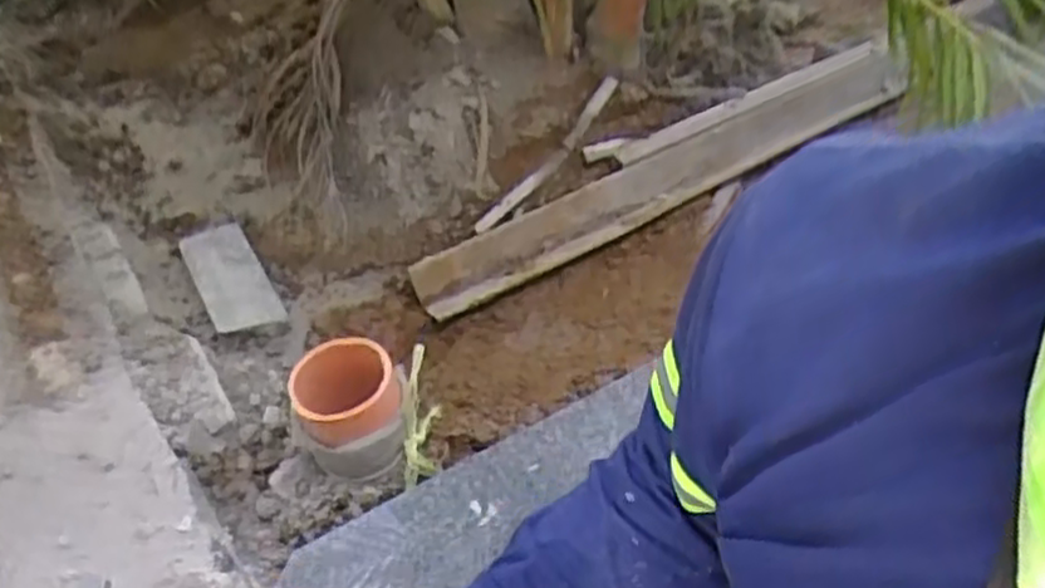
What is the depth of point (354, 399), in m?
0.695
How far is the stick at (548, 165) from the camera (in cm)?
101.5
